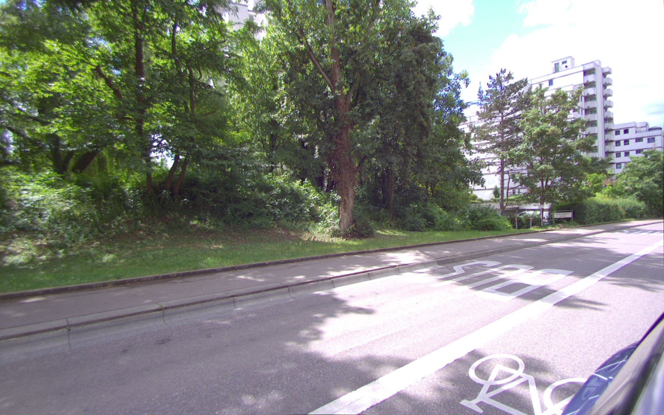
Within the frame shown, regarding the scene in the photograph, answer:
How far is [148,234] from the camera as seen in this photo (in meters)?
10.7

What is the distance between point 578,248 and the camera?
11.9m

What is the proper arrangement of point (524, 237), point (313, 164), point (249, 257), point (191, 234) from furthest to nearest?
1. point (313, 164)
2. point (524, 237)
3. point (191, 234)
4. point (249, 257)

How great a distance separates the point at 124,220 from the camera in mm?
11228

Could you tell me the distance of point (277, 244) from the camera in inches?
435

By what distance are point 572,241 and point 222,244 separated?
1364 centimetres

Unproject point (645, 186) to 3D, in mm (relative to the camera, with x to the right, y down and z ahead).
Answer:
(34757, -1746, 37476)

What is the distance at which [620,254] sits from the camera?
10417 mm

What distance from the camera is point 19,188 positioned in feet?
34.3

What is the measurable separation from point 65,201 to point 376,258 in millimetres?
10313

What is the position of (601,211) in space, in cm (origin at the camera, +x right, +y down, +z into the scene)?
(2174, 63, 2721)

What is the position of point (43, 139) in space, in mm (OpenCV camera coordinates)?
(-14764, -3179, 17827)

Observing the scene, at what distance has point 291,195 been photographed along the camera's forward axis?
1558 cm

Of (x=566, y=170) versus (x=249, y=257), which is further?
(x=566, y=170)

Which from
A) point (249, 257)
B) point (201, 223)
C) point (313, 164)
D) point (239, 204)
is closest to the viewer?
point (249, 257)

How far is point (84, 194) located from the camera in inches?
477

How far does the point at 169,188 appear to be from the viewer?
13.7 m

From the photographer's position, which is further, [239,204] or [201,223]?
[239,204]

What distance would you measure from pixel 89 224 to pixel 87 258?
107 inches

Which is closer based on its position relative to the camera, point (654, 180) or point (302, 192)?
point (302, 192)

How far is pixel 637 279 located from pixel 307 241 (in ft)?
27.0

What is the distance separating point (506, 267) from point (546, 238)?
786 centimetres

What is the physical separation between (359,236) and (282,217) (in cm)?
336
